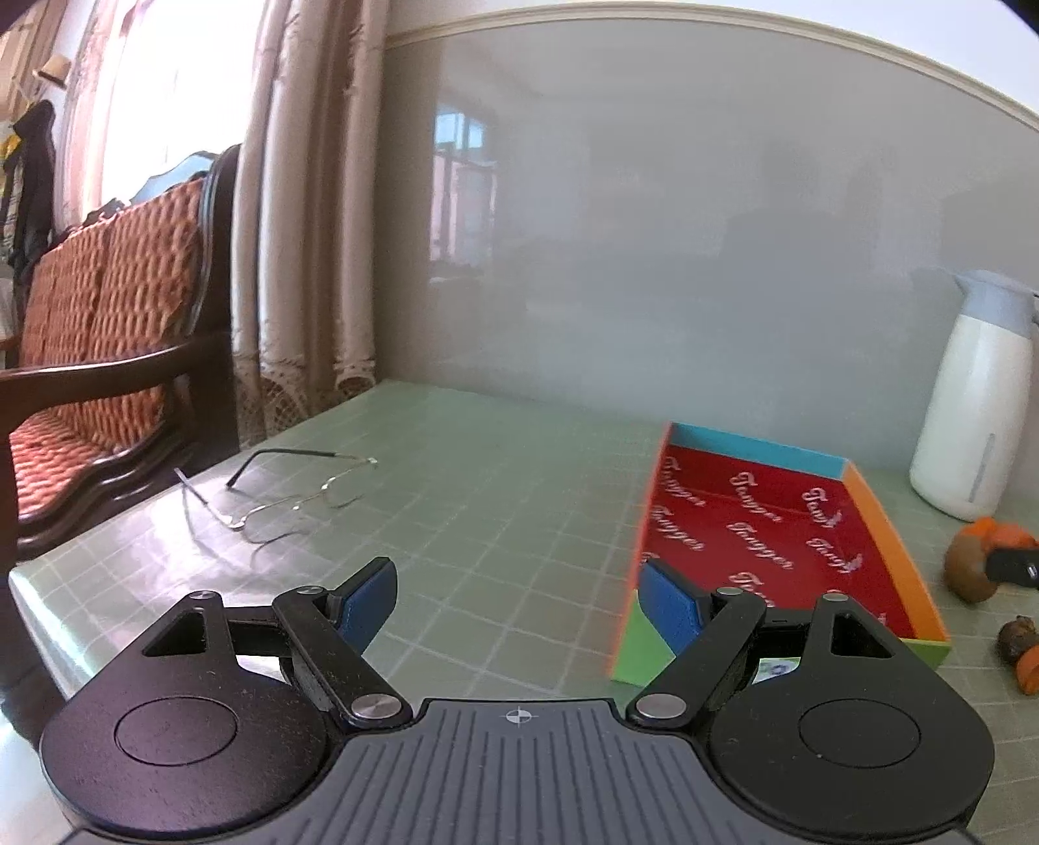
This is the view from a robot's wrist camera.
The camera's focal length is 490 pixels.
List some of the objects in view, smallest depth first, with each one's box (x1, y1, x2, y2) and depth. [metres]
- eyeglasses: [174, 448, 378, 545], 0.311 m
- red cardboard box: [612, 424, 951, 686], 0.357 m
- beige curtain: [232, 0, 388, 444], 0.621 m

